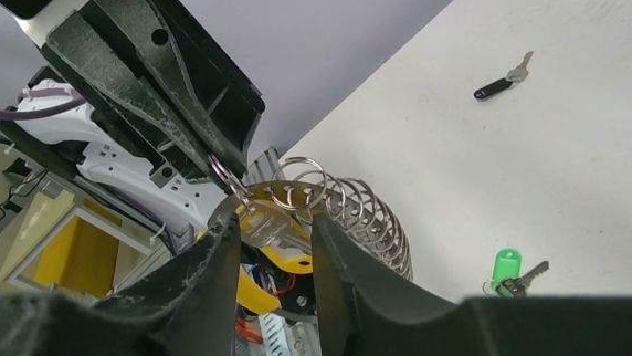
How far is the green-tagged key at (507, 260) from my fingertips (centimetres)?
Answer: 35.4 cm
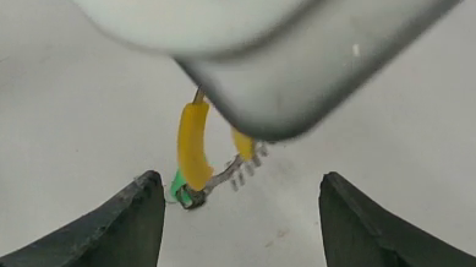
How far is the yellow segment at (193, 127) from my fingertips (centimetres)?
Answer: 9.9 cm
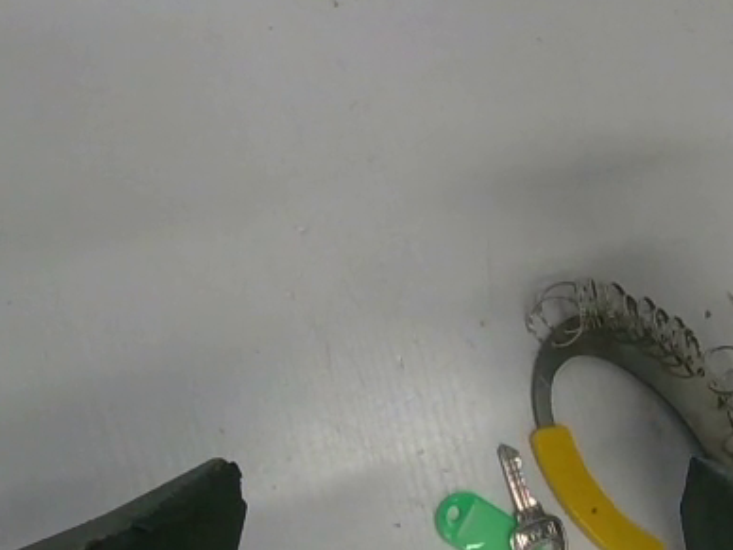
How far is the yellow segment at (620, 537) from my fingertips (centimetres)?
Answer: 18.2 cm
